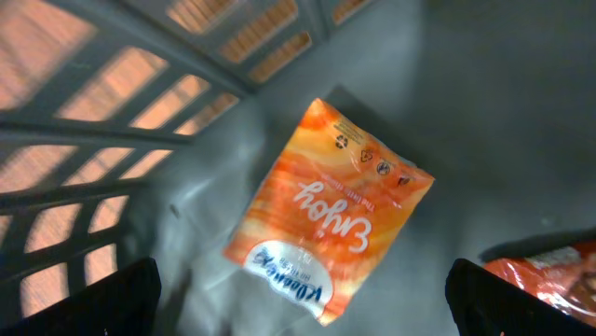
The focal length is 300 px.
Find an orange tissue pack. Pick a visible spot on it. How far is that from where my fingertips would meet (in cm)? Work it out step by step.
Where the fingertips would meet: pixel (297, 275), depth ≈ 9.5 cm
Orange tissue pack: pixel (342, 190), depth ≈ 10.6 cm
Forward = object depth - fingertip depth = 10.6 - 9.5 = 1.1 cm
Right of the fingertips ≈ 1.6 cm
Down from the fingertips ≈ -2.6 cm
Total distance = sqrt(forward^2 + right^2 + down^2) = sqrt(1.1^2 + 1.6^2 + (-2.6)^2) = 3.2 cm
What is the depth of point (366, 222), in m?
0.106
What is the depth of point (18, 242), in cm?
9.7
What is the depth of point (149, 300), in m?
0.091
